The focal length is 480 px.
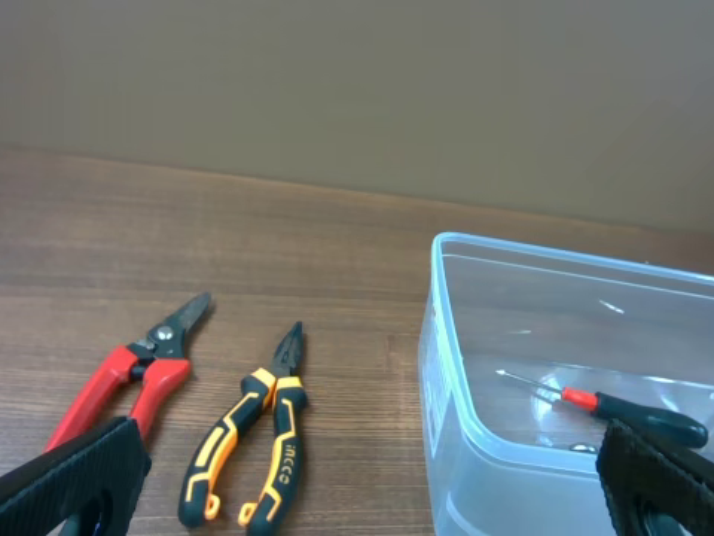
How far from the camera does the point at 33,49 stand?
518mm

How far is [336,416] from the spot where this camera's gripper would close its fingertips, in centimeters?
23.0

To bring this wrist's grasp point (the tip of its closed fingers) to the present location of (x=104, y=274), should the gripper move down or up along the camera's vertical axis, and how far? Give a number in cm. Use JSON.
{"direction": "up", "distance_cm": 2.8}

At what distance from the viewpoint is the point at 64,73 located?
53.3 centimetres

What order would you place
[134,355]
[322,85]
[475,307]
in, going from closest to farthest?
[134,355] < [475,307] < [322,85]

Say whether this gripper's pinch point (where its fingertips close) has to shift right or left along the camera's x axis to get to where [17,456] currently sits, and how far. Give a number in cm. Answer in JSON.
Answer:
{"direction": "left", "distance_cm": 18.3}

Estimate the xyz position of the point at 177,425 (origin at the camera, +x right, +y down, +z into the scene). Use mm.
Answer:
(-107, 94, 291)

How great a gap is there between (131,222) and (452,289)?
0.319m

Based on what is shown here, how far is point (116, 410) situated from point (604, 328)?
0.351 meters

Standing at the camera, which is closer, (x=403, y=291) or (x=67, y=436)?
(x=67, y=436)

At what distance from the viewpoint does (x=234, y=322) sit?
0.377 meters

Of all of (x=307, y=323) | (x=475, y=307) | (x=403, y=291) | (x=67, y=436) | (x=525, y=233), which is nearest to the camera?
(x=67, y=436)

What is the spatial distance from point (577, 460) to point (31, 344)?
0.336 meters

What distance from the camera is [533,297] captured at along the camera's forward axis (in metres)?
0.358

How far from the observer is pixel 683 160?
0.627 metres

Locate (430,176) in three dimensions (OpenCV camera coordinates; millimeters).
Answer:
(96, -118, 624)

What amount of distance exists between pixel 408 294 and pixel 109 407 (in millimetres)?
255

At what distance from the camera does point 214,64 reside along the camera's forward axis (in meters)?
0.534

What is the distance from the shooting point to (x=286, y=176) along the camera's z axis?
0.614 m

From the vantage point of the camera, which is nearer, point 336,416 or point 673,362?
point 336,416

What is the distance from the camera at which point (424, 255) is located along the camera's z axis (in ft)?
1.683

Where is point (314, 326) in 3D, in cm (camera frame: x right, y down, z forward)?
(-3.3, 4.7, 38.6)

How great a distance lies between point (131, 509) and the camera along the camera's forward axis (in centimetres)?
9.3

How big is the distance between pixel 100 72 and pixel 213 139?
13.3cm

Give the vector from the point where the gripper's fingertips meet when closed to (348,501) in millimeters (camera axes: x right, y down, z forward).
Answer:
(-7, 95, 172)

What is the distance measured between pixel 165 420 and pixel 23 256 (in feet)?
0.721

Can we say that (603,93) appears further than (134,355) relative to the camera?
Yes
